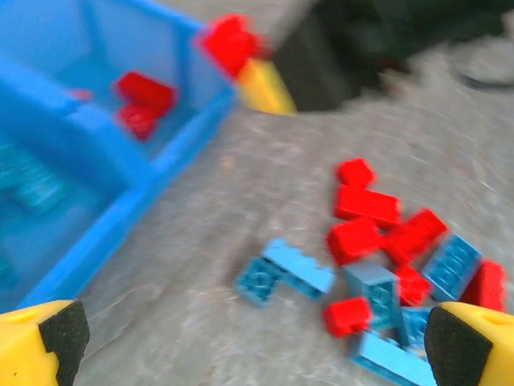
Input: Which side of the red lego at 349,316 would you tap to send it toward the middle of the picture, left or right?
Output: right
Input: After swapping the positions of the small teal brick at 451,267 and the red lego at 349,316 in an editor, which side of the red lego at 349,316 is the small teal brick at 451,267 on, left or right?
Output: left
